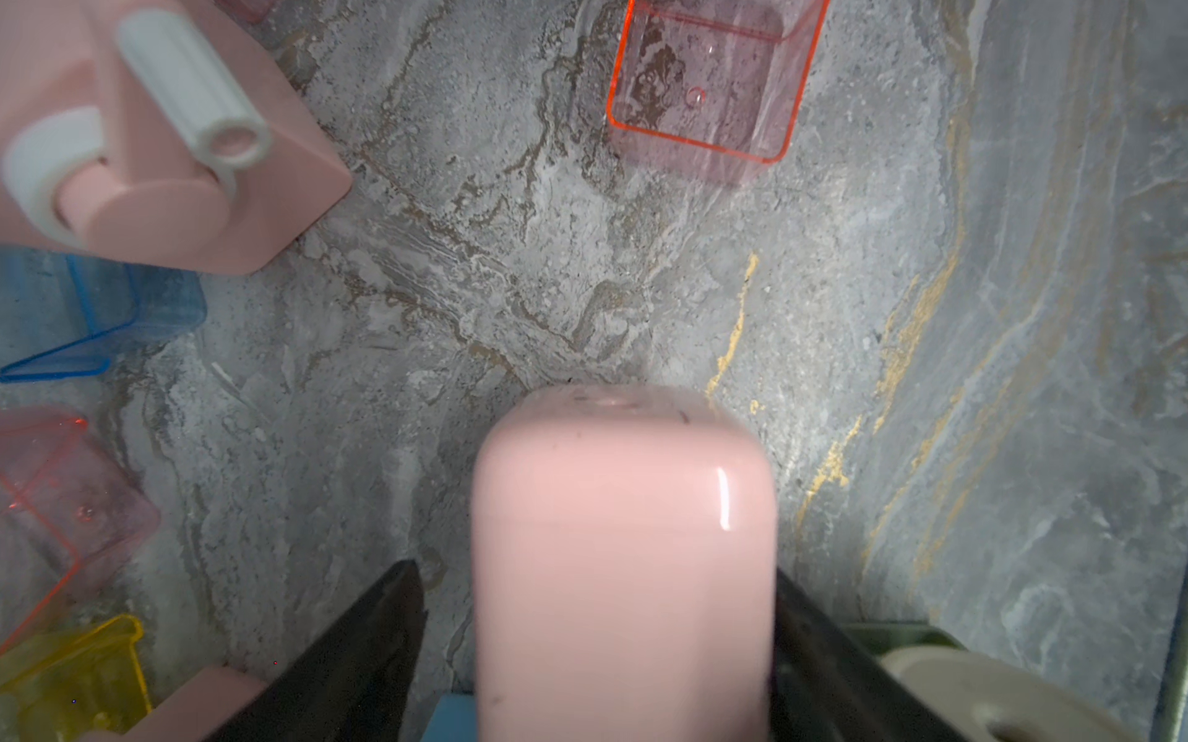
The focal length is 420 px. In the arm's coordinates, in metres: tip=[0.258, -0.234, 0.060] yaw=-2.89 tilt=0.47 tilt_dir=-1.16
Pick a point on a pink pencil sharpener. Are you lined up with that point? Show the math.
Pink pencil sharpener: pixel (622, 552)
Where the gripper would land: (586, 585)
Error right in the picture ≈ 0.008 m
Error up in the picture ≈ 0.021 m
Picture right, in the arm's axes = (cos(yaw), sin(yaw)) = (cos(-2.89), sin(-2.89)) = (-0.969, -0.249)
Picture up, in the arm's axes = (-sin(yaw), cos(yaw)) = (0.249, -0.969)
Move = error right × picture right + error up × picture up = 0.008 × (-0.969, -0.249) + 0.021 × (0.249, -0.969) = (-0.003, -0.022) m
Goal = tip + move = (0.258, -0.234) + (-0.003, -0.022) = (0.255, -0.256) m
Length of the move = √((-0.003)² + (-0.022)²) = 0.022 m
Lined up (within 0.02 m)? 0.022 ≥ 0.02, so no
